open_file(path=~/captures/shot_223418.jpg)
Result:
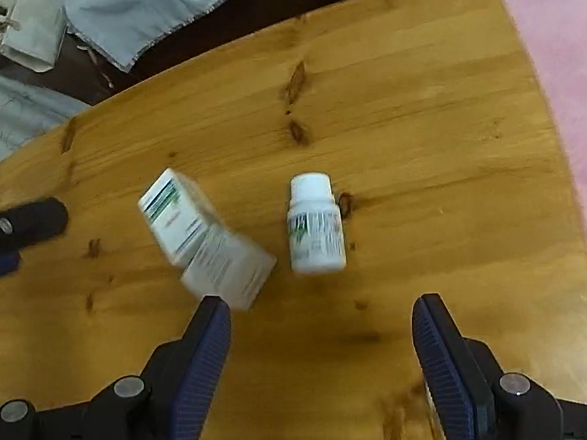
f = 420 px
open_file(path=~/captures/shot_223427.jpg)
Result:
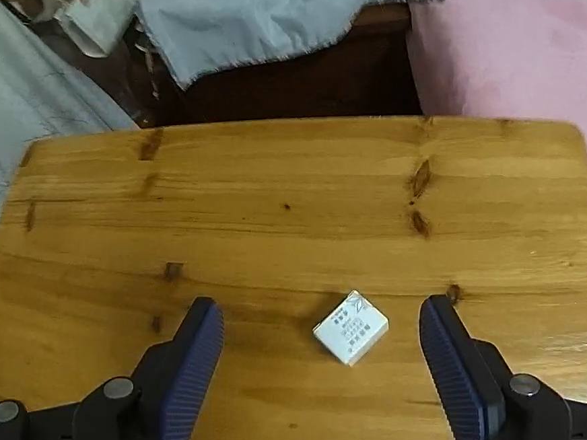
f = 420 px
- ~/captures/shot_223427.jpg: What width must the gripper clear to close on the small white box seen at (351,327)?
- 4.2 centimeters
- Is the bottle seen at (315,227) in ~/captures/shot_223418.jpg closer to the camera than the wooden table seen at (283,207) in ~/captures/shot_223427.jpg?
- yes
